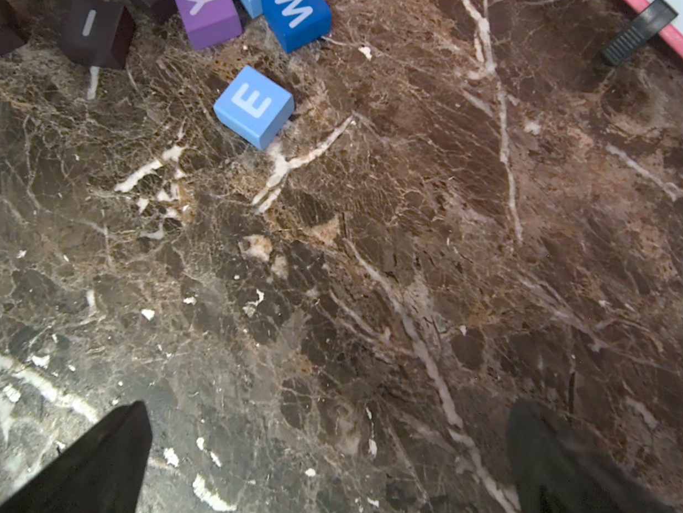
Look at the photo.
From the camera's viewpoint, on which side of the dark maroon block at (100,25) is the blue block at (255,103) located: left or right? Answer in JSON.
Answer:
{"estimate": "right"}
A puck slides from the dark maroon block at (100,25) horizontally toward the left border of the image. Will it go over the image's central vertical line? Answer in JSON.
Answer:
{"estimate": "no"}
